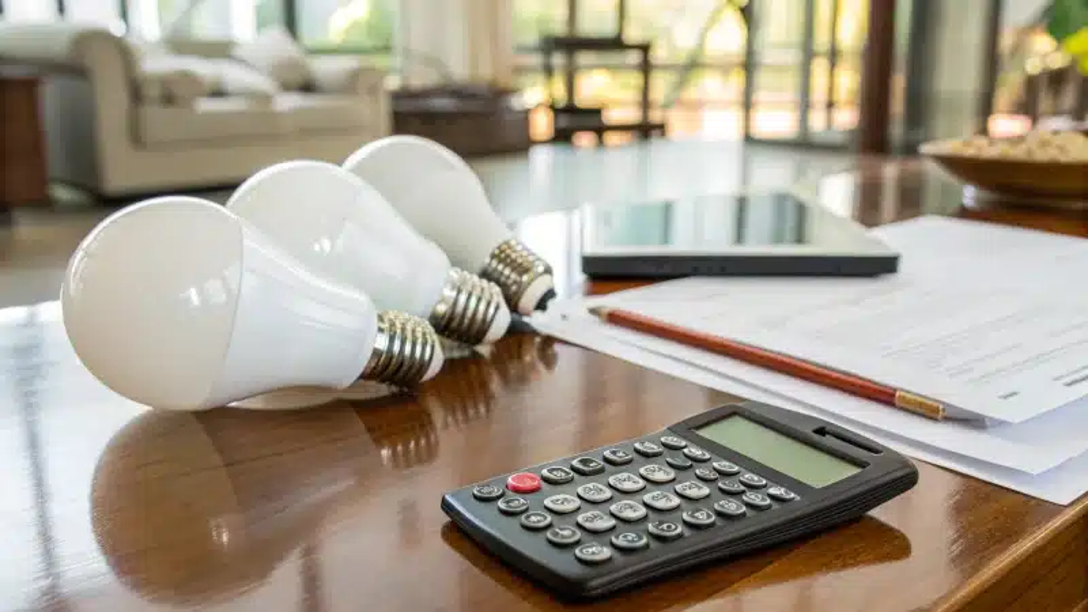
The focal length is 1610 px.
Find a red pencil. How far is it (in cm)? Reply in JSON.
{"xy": [771, 361], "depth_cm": 58.3}
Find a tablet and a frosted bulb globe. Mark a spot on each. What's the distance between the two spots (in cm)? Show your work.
Tablet: pixel (726, 238), depth ≈ 76.8 cm
Frosted bulb globe: pixel (219, 313), depth ≈ 49.2 cm
Gap in the image plane ≈ 19.0 cm
Depth gap = 76.8 - 49.2 = 27.6 cm
Total distance = √(gap in the image plane² + depth gap²) = √(19.0² + 27.6²) = 33.5 cm
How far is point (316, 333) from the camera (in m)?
0.522
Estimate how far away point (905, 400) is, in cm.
53.5
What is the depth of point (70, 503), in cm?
47.6
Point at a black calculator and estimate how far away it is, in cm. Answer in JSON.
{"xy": [679, 499], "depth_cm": 44.9}
